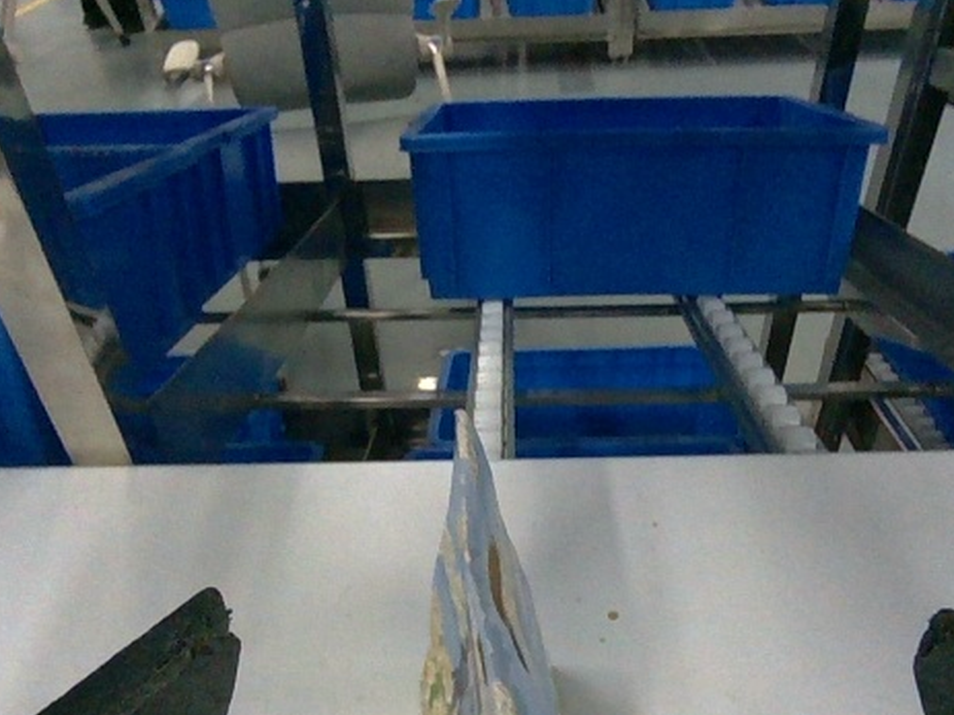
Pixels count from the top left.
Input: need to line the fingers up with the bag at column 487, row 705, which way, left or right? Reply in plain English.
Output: Horizontally, the bag at column 487, row 705 is offset from the gripper to the left.
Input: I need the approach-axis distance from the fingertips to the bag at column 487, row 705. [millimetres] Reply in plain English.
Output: The fingertips would come level with the bag at column 487, row 705 after a forward move of 75 millimetres.
